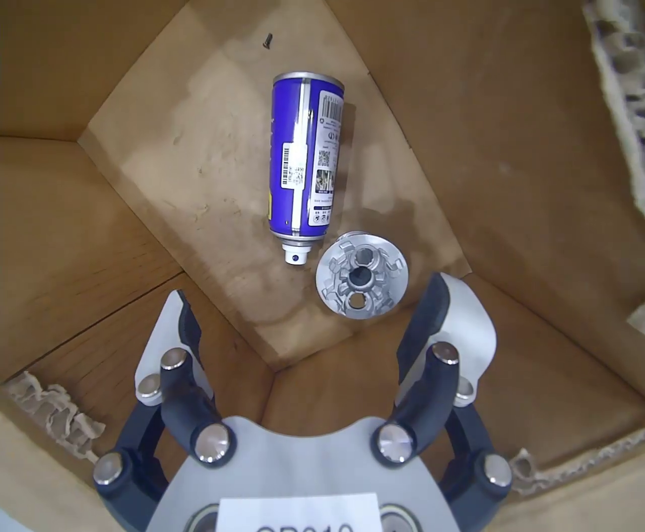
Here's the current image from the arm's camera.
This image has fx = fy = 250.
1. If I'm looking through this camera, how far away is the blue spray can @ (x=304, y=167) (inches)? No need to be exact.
Roughly 6 inches
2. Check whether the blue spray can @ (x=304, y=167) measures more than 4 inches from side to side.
Nope
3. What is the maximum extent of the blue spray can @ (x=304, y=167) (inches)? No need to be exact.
Roughly 5 inches
